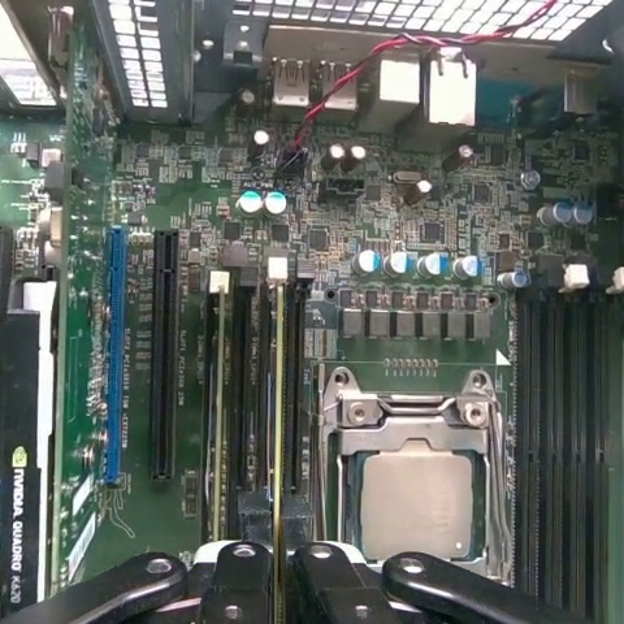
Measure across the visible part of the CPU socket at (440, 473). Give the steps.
Real size ≈ 7.5 cm
Endpoints: (322, 470), (506, 475)
Size in pixels = √((506 - 322)² + (475 - 470)²) = 184 px
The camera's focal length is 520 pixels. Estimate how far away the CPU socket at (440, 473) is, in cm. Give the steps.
Depth = focal length × real size / size in pixels = 520 × 7.5 / 184 = 21.2 cm
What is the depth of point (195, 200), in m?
0.196
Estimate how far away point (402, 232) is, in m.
0.203
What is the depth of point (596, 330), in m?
0.207
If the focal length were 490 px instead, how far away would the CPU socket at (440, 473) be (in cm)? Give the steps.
Depth = focal length × real size / size in pixels = 490 × 7.5 / 184 = 20.0 cm
